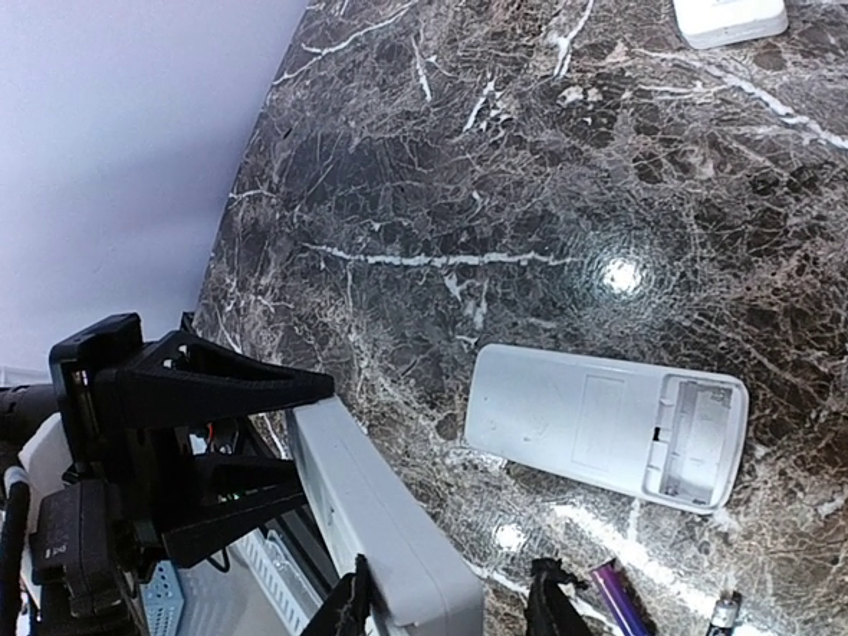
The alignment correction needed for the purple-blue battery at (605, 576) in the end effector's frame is 2.7 in right and 3.4 in down.
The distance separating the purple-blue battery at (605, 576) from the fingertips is 5.1 in.
